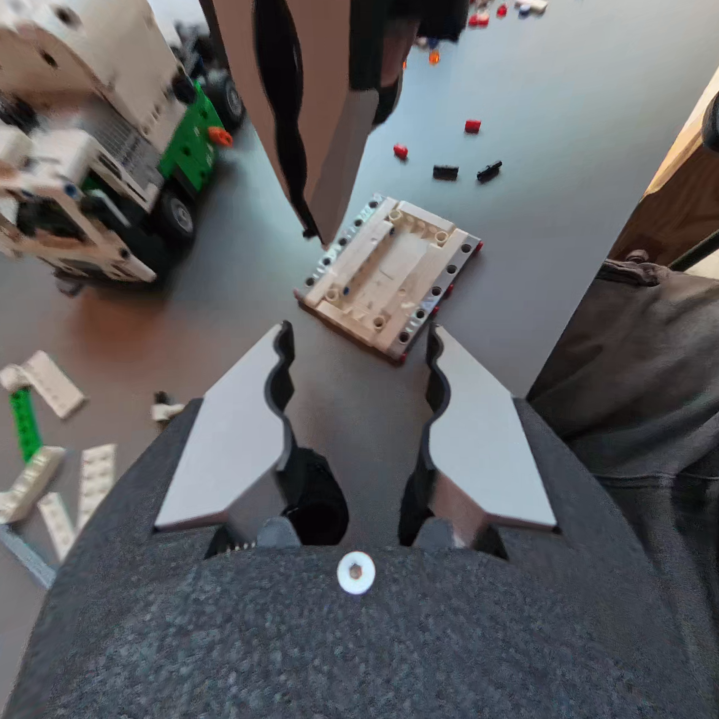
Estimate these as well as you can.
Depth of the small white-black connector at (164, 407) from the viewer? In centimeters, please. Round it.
16 cm

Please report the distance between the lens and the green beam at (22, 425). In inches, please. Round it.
7 in

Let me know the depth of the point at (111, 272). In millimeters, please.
174 mm

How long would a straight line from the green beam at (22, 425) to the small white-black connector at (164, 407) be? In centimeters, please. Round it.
9 cm

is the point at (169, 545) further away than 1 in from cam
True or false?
True

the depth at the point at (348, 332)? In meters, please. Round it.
0.17 m

